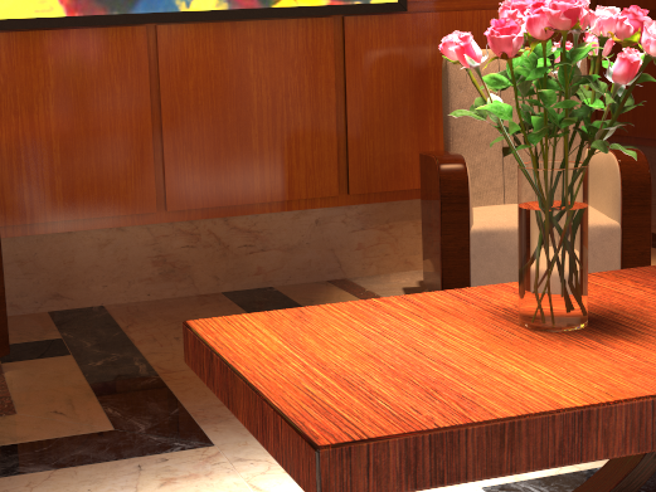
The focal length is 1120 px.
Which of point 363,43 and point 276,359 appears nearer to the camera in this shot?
point 276,359

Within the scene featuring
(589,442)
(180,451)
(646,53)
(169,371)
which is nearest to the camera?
(589,442)

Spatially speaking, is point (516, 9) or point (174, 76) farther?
point (174, 76)

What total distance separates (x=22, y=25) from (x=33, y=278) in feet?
3.30

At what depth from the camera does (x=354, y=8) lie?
180 inches

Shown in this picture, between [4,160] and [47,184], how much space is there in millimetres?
192

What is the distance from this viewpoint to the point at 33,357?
379 centimetres

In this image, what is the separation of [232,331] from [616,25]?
86 centimetres

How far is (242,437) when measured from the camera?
9.89ft

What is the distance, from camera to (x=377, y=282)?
4798 mm

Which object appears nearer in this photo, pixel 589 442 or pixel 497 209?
pixel 589 442

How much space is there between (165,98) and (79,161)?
1.40ft

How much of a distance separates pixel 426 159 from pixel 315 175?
59 centimetres

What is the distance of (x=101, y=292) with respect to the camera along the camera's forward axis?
4500 millimetres

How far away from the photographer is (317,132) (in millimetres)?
4691

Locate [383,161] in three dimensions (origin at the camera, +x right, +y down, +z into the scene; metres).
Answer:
(0.23, -0.36, 4.82)

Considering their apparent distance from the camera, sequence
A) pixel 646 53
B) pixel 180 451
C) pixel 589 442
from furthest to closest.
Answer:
pixel 180 451 > pixel 646 53 > pixel 589 442

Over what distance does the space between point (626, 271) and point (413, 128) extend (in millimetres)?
2465

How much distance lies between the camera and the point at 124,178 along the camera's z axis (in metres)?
4.42

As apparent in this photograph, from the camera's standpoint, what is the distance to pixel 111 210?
442cm

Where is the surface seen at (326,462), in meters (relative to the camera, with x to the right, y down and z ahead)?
(0.00, 0.28, 1.48)

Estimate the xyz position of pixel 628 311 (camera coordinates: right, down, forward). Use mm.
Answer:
(551, 120, 2130)

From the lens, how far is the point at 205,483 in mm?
2708
